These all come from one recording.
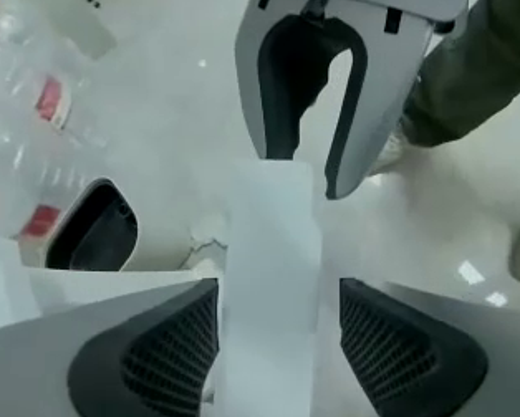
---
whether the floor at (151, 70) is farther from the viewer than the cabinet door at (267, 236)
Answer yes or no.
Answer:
Yes
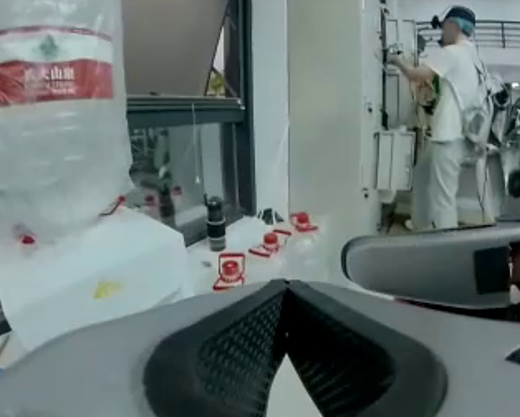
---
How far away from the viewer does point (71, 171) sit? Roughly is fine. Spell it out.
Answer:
Three hundred nineteen millimetres
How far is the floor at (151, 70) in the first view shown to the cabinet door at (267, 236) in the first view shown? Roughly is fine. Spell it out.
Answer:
Eight hundred thirty-six millimetres
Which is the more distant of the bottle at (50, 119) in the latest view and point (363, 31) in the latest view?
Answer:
Point (363, 31) in the latest view
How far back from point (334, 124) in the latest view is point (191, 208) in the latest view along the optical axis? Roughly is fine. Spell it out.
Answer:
Four hundred sixty-four millimetres
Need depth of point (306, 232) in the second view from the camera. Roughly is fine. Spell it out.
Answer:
One thousand two hundred fifty-seven millimetres
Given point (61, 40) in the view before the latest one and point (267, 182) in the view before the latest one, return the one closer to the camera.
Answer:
Point (267, 182) in the view before the latest one
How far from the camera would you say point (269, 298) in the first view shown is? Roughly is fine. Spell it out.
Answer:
One hundred twelve millimetres
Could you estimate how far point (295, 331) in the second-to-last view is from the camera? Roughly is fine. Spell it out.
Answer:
One hundred nine millimetres
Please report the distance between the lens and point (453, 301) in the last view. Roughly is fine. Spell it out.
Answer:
Eighty-six millimetres
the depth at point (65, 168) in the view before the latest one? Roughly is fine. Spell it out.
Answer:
Four hundred forty-two millimetres
